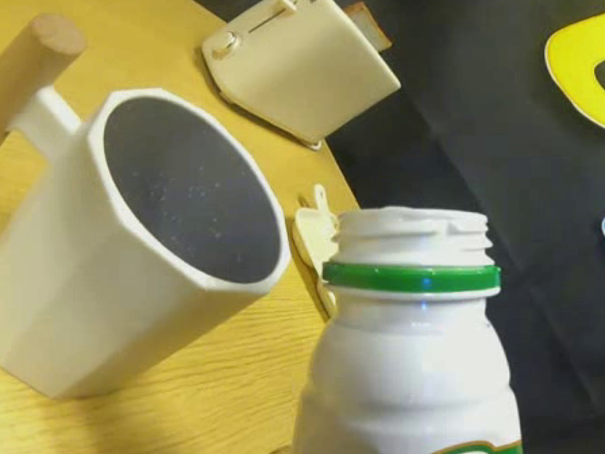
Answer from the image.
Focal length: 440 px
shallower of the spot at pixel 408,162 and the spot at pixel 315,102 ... The spot at pixel 315,102
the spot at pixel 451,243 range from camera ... 8.4cm
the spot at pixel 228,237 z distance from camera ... 16.6cm
